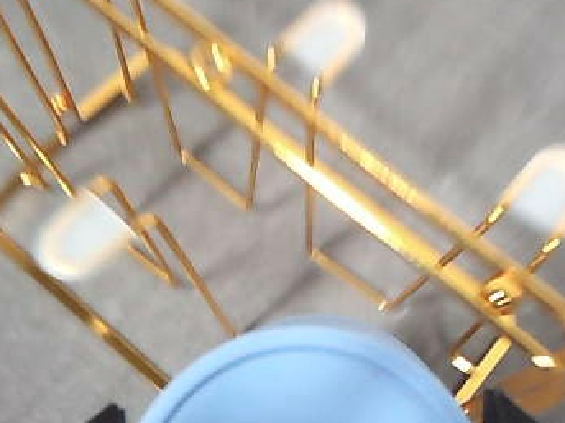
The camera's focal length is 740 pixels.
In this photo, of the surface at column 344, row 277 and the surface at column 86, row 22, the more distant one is the surface at column 86, row 22.
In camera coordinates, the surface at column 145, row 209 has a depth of 355 mm.
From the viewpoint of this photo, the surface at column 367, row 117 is 370 mm away.
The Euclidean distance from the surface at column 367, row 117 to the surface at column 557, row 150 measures 94 mm.
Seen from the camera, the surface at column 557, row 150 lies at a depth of 361 mm.
